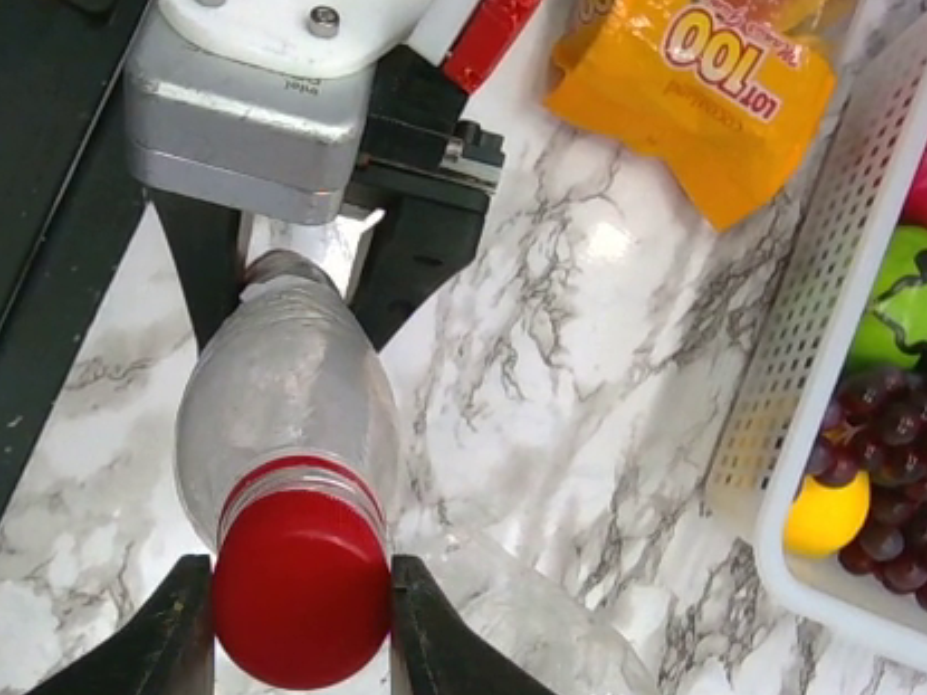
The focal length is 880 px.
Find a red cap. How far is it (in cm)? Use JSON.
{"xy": [304, 577], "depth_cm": 14.1}
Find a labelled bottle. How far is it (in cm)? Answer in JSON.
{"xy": [289, 443], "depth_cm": 18.3}
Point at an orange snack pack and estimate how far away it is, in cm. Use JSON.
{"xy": [698, 54], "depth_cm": 40.5}
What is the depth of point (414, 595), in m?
0.122
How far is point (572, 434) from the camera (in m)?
0.485
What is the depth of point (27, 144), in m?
0.407
